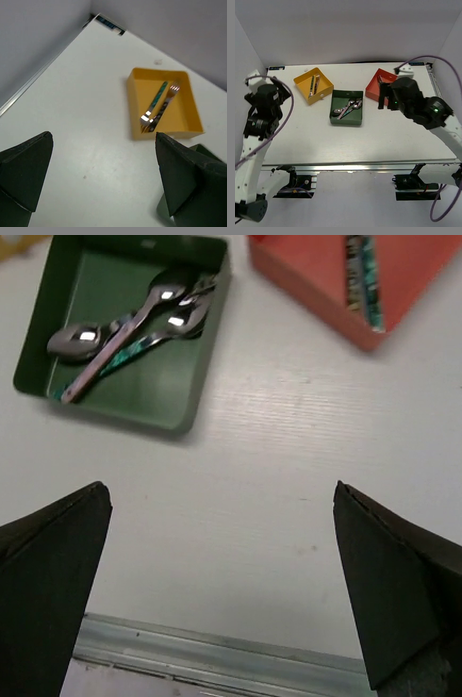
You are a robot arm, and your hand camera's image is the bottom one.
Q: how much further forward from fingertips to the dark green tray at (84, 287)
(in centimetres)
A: ~37.0 centimetres
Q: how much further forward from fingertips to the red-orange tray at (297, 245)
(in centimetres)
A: ~39.5 centimetres
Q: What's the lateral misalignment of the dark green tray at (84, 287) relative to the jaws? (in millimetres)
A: 177 millimetres to the left
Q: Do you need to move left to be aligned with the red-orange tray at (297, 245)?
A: No
